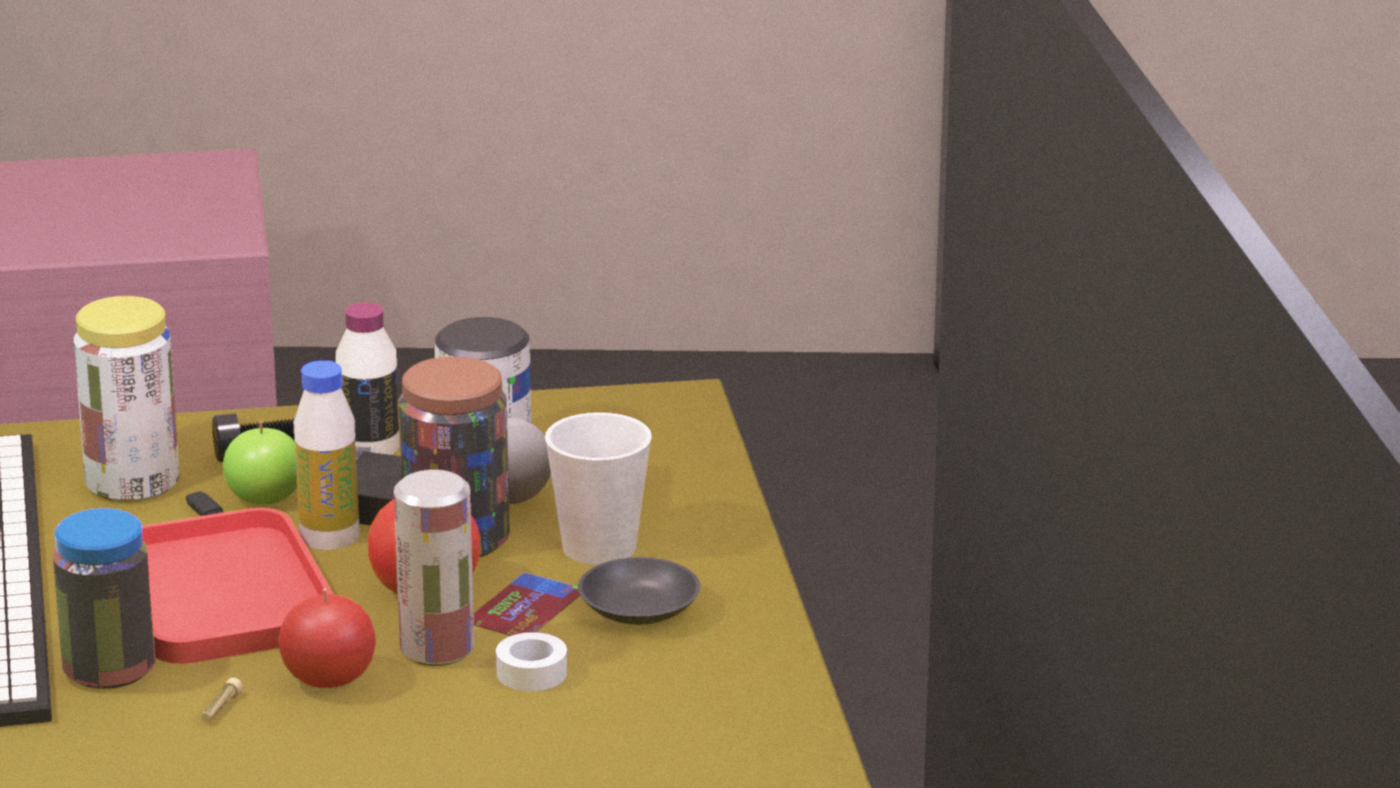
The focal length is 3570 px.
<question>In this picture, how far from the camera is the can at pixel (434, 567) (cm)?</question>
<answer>251cm</answer>
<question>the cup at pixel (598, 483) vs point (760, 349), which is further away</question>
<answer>point (760, 349)</answer>
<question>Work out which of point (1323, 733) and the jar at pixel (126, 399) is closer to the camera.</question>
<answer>point (1323, 733)</answer>
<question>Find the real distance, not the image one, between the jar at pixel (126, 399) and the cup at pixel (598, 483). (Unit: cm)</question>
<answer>38cm</answer>
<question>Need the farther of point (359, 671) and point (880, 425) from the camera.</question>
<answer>point (880, 425)</answer>
